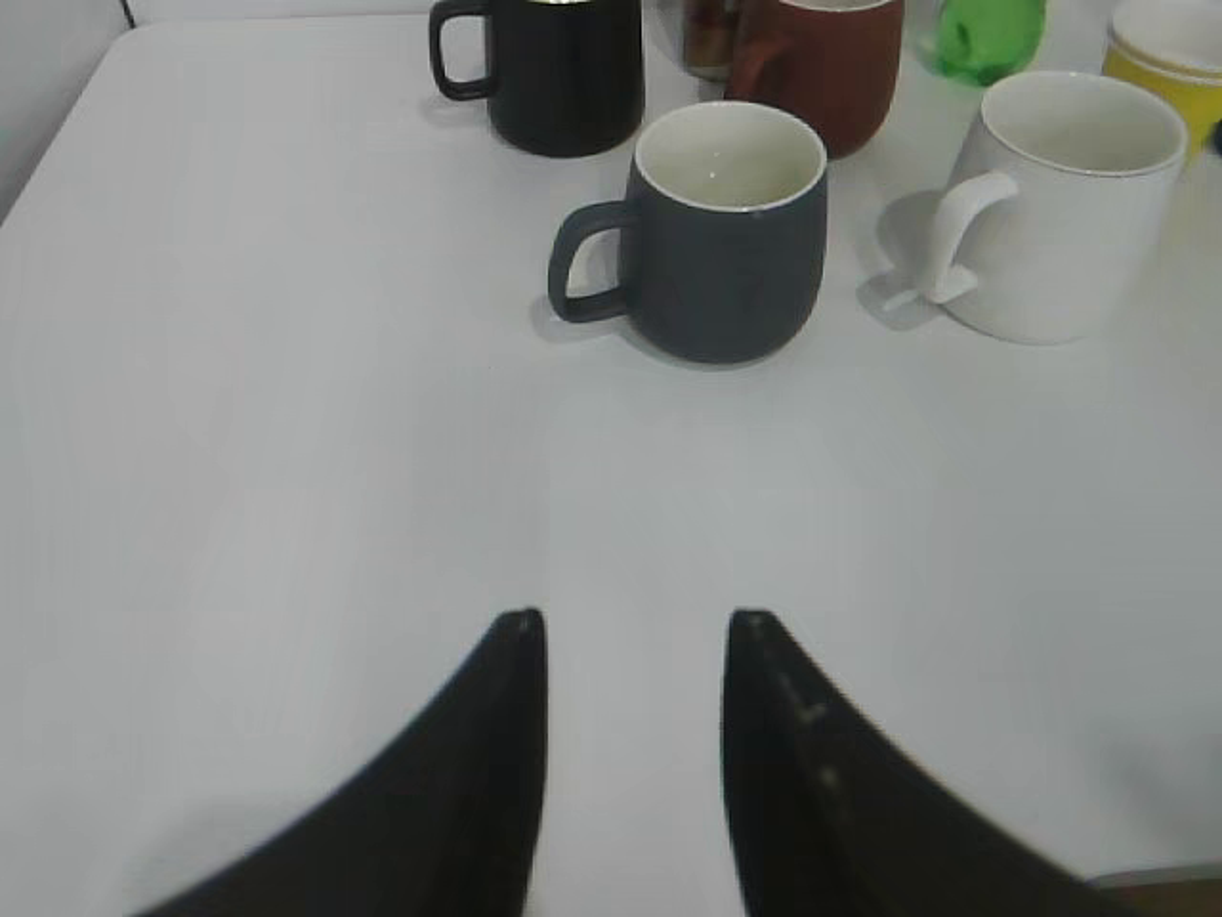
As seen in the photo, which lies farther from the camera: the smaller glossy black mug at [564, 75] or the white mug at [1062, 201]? smaller glossy black mug
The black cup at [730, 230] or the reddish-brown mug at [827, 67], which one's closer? black cup
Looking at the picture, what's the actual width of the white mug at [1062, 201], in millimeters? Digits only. 86
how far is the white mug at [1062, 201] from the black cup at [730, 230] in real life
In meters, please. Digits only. 0.132
